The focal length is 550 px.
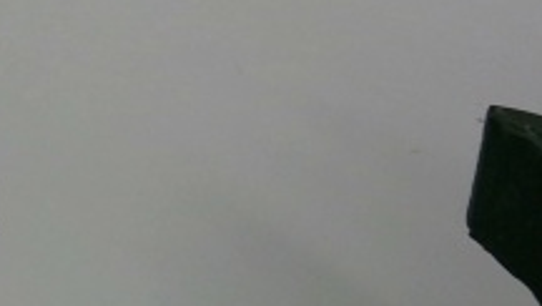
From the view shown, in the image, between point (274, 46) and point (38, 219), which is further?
point (274, 46)

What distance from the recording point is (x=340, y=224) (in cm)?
22.6

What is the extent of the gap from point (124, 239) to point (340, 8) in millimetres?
178

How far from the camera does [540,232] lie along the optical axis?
8.9 centimetres

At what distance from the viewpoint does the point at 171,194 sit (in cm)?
23.2

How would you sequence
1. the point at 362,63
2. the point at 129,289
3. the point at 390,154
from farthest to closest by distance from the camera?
the point at 362,63 > the point at 390,154 > the point at 129,289

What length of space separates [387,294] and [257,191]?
0.206ft

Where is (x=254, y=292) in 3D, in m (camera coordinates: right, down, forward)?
(-0.007, 0.051, 0.208)

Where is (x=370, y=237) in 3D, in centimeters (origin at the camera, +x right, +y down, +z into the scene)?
(3.7, 3.2, 22.3)

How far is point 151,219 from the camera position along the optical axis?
8.83 inches

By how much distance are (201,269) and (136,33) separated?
148mm

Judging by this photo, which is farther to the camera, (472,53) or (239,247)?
(472,53)

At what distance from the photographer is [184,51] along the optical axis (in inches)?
11.32

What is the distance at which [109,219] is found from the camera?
0.733 ft

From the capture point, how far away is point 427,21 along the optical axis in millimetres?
304

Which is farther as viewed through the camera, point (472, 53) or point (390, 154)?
point (472, 53)

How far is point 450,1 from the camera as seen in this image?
31.5 cm

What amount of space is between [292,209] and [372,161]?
0.140ft

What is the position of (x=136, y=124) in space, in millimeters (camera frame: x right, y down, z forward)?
(-64, -14, 256)

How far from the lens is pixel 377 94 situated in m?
0.270

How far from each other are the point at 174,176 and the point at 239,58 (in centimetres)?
8.0

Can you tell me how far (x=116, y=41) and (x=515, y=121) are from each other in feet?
0.792

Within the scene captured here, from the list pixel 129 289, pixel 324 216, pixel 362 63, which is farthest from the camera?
pixel 362 63
